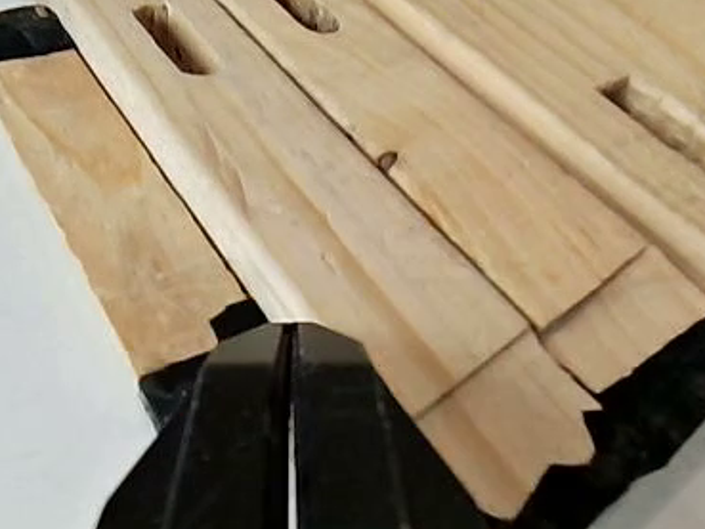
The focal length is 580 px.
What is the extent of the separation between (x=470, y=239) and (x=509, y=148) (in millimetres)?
31

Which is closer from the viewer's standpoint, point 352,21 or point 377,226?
point 377,226

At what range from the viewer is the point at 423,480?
0.06m

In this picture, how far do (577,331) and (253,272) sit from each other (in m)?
0.06

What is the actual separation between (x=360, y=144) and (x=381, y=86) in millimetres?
20

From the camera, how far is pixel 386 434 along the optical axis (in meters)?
0.07

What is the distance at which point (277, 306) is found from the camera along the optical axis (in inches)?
4.05

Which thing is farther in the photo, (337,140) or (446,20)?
(446,20)

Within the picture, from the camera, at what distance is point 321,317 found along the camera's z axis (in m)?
0.10

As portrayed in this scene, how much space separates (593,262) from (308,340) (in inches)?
2.26

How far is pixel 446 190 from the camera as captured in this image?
11.9cm

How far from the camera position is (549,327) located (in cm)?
10.9

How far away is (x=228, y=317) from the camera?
0.10 m

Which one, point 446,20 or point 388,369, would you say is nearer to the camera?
point 388,369

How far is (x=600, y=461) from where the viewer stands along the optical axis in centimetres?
9.9

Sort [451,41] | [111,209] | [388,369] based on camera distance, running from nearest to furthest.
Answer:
[388,369] → [111,209] → [451,41]

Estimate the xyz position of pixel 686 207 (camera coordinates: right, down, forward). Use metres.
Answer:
(0.065, -0.011, 0.125)

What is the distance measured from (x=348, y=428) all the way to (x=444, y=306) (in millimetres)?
41

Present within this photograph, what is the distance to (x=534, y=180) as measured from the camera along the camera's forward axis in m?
0.13

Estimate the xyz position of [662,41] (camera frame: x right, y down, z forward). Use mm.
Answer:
(80, -58, 167)

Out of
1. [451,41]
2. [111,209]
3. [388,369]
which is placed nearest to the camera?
[388,369]

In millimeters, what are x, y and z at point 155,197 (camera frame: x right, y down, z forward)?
(-42, -14, 121)

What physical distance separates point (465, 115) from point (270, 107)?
0.04m
